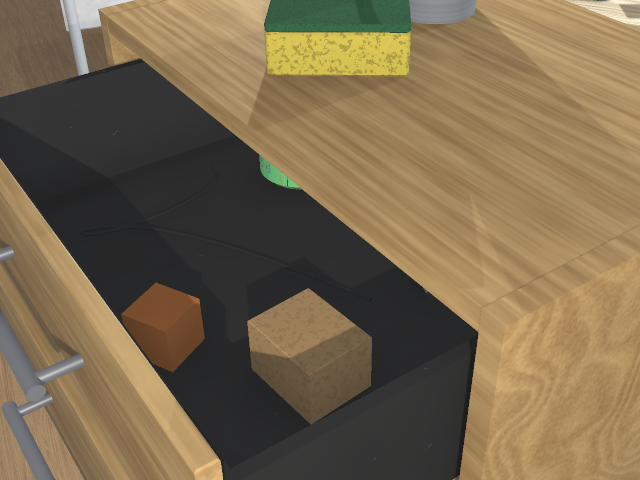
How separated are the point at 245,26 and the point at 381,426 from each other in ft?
1.223

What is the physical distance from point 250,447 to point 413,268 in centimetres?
15.8

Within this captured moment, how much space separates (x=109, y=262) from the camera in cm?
63.8

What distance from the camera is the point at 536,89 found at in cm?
55.8

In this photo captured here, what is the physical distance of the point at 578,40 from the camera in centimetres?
62.1

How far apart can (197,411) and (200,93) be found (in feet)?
0.707

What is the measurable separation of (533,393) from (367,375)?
126mm

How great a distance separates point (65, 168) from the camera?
0.707m

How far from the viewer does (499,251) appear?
0.417m

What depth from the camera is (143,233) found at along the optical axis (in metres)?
0.668

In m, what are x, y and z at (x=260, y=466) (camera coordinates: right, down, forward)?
(-0.026, 0.099, 0.363)

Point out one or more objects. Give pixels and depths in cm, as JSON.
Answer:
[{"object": "box", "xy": [310, 354], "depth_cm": 49.2}]

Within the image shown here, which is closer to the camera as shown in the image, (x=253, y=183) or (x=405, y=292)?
(x=405, y=292)

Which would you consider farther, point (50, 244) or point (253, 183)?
point (253, 183)

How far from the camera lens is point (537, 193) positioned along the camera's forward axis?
18.03 inches

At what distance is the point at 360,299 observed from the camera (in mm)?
598

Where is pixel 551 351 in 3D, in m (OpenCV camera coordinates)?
(0.115, 0.055, 0.411)

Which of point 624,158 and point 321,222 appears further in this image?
point 321,222
